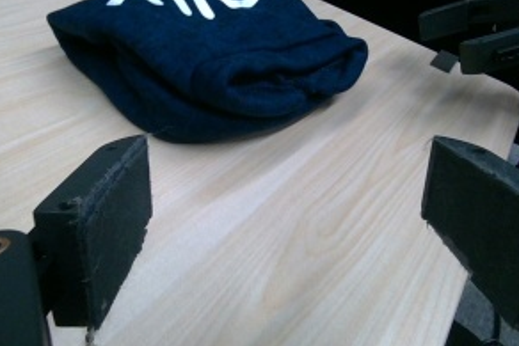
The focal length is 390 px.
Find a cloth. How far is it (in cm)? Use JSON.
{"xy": [203, 47], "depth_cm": 23.0}
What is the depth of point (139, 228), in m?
0.088
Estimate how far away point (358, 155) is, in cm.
25.9
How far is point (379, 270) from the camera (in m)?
0.193
